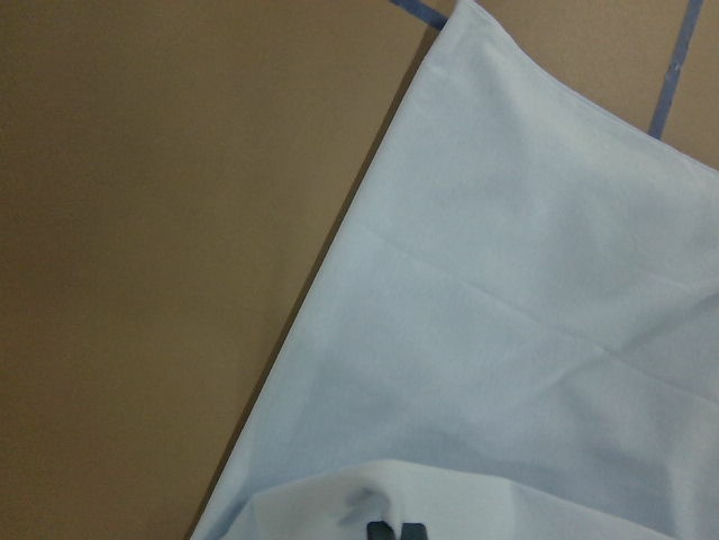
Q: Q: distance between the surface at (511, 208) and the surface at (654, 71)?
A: About 0.143 metres.
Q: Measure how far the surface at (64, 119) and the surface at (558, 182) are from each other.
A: About 0.256 metres.
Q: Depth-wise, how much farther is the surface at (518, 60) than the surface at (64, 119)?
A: About 0.056 metres.
